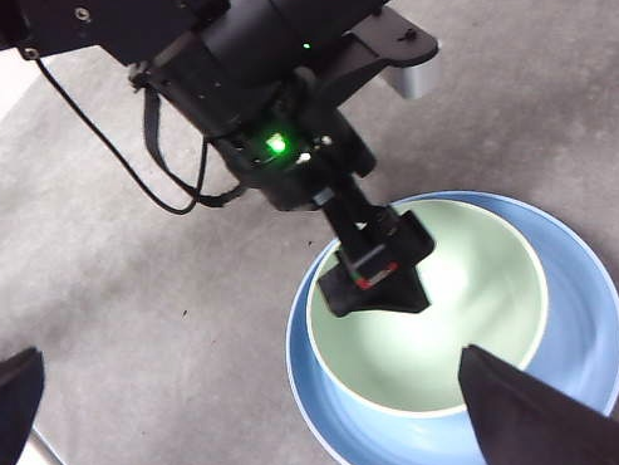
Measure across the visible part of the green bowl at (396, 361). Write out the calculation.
Real span: about 13.7 cm
Opposite edges: (330, 375), (527, 241)
Span in the image = sqrt((527 - 330)^2 + (375 - 241)^2) = 238 px
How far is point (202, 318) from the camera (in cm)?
46.8
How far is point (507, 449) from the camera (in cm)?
10.3
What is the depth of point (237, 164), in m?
0.275
